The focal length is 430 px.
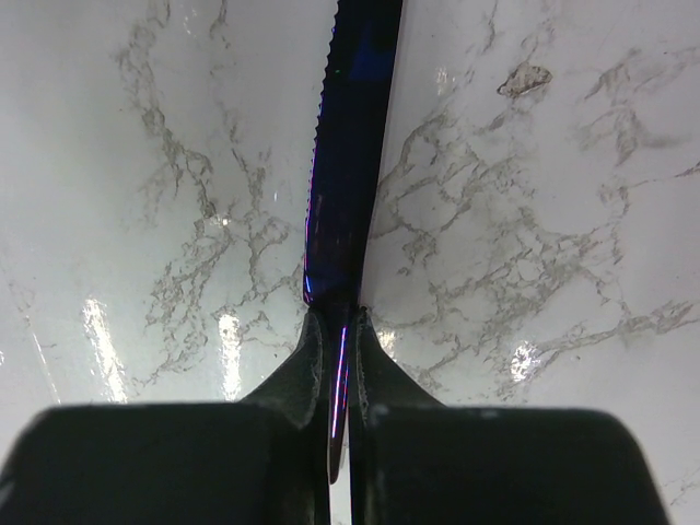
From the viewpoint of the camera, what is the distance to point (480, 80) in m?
0.11

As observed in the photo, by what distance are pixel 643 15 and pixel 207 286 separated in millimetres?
144

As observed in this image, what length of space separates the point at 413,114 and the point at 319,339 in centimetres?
6.6

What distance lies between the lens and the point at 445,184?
0.410ft

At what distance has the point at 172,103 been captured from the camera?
0.12 metres

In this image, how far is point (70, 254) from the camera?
144 millimetres

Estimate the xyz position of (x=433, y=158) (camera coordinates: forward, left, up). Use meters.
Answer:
(0.121, -0.024, 0.030)

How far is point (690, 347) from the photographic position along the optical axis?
0.494 ft

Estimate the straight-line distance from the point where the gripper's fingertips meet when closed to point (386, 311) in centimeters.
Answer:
1.6

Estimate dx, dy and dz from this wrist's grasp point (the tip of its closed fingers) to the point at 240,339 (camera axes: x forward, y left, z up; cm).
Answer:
(1.1, 3.8, -0.8)

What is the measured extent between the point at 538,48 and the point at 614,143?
3.5 centimetres

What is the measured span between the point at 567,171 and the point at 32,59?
149 millimetres

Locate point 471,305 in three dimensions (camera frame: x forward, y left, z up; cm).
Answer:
(14.7, -4.2, -1.4)

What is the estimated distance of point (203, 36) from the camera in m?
0.11

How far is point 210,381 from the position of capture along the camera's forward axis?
172 mm

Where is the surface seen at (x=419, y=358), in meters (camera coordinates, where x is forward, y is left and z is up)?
(0.160, -0.027, -0.035)

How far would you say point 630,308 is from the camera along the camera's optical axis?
0.472 ft

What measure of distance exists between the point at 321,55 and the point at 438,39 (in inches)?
1.17

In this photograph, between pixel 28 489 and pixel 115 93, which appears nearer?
pixel 28 489

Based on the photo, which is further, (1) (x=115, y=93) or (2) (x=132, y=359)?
(2) (x=132, y=359)

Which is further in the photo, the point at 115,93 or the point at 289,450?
the point at 115,93

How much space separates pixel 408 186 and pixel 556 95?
45 millimetres

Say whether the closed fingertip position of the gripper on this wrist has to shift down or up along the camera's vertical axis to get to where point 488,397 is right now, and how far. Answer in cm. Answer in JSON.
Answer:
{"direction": "down", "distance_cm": 3.2}

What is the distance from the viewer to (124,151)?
12.5 centimetres

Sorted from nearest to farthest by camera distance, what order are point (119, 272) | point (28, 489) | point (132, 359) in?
point (28, 489) < point (119, 272) < point (132, 359)

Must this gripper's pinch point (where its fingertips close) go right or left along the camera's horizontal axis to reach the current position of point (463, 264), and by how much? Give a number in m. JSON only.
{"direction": "right", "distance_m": 0.039}

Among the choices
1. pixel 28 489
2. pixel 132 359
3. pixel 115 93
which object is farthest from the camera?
pixel 132 359
